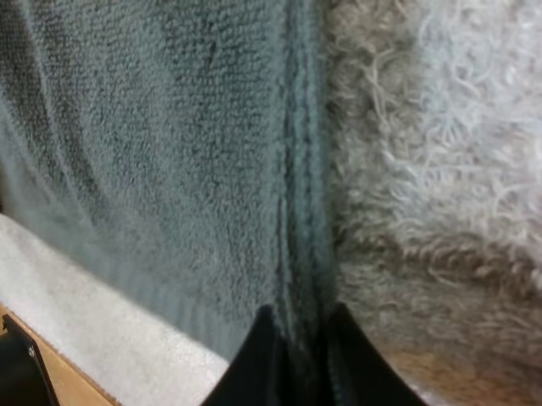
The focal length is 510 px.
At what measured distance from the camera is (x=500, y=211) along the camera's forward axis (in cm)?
9.0

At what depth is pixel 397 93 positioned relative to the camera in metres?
0.090

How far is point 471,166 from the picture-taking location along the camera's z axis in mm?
90

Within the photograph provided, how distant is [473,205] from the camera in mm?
92

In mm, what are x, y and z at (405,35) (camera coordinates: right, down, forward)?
(22, -30, 89)

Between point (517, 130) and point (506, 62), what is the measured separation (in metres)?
0.011

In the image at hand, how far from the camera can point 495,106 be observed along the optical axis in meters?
0.084

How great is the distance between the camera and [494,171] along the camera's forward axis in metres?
0.088

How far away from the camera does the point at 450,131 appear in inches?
3.55

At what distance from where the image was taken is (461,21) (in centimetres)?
8.3

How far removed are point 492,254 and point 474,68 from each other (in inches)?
1.29

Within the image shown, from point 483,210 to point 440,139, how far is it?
0.048 ft

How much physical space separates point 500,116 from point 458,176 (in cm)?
1.3

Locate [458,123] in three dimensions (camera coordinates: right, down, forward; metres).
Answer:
(0.031, -0.015, 0.089)

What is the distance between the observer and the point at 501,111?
8.4cm

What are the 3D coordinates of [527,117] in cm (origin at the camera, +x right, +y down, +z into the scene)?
(3.9, -1.5, 8.1)
